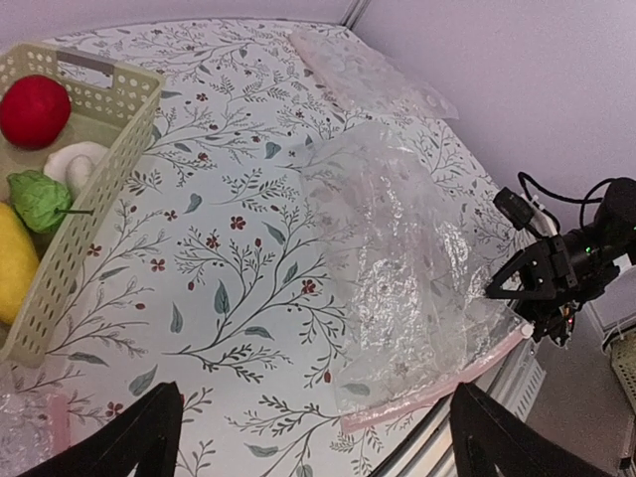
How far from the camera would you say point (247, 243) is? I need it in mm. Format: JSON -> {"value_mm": 331}
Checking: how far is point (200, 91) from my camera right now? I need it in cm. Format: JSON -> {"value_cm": 41.7}
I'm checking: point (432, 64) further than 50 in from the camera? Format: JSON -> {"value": false}
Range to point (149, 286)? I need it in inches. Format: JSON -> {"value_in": 10.6}
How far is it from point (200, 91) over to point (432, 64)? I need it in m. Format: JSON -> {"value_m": 0.555}
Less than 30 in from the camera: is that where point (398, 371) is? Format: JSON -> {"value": true}
